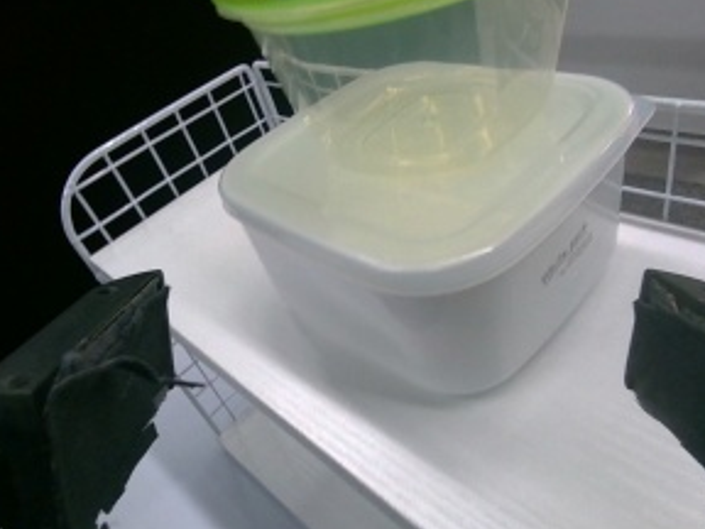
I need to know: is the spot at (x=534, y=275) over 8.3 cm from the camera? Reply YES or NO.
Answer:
YES
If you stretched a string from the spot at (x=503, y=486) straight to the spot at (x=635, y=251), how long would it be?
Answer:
11.1 cm
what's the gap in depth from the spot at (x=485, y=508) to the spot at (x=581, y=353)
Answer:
3.0 cm
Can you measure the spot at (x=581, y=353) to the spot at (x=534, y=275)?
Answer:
4.5 cm
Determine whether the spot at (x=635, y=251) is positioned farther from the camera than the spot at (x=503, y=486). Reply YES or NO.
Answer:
YES
